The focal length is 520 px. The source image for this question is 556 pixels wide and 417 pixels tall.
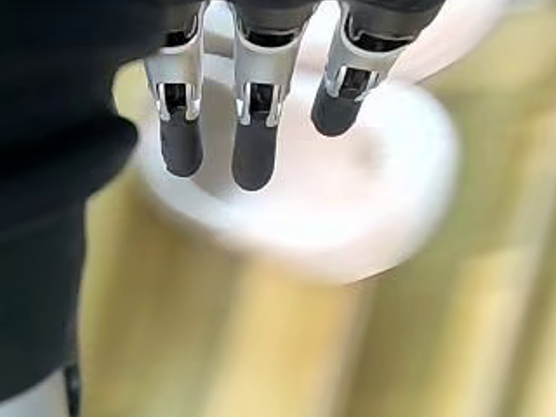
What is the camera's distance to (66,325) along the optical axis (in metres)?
0.06

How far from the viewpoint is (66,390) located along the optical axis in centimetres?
6.5

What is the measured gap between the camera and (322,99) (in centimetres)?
15.1

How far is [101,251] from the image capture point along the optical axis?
40.1cm

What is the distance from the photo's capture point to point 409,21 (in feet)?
0.30

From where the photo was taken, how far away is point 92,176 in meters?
0.06

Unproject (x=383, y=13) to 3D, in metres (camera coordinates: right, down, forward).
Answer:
(0.017, -0.032, 0.087)

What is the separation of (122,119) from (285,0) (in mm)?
30

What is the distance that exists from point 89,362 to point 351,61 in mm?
360

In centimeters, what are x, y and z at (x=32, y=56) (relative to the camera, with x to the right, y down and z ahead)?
(-2.2, -1.4, 4.5)

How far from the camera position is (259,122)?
0.14 metres

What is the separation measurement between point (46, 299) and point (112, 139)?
1.9 centimetres

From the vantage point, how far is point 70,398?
6.7 cm

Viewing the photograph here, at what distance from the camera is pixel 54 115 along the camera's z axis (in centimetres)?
5.0

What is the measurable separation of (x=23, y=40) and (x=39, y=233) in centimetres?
2.0

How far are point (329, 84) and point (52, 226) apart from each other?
103mm

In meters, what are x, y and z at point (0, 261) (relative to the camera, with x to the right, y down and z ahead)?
(-0.028, 0.005, 0.050)
